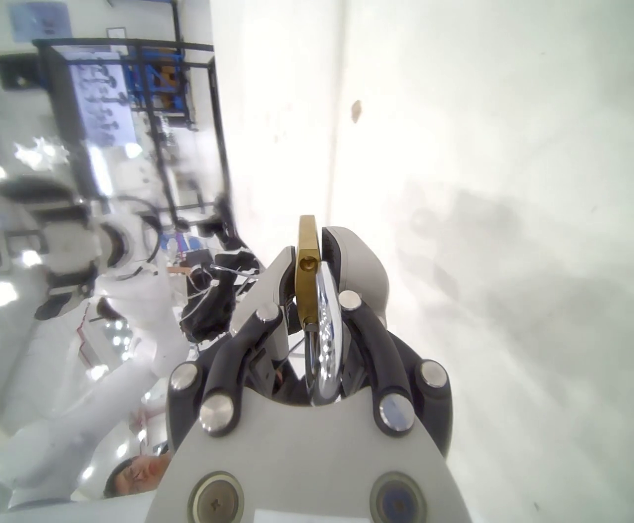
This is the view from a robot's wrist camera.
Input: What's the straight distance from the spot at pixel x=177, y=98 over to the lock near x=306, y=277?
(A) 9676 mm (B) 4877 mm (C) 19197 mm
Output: B
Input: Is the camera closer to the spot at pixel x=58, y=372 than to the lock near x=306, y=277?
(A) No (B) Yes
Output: A
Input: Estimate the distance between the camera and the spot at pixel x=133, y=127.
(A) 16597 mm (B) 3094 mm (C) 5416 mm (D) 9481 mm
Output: B
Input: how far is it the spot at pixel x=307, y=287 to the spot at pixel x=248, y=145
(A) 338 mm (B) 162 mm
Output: A
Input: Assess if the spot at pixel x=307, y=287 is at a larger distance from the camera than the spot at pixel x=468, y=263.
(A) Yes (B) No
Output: B
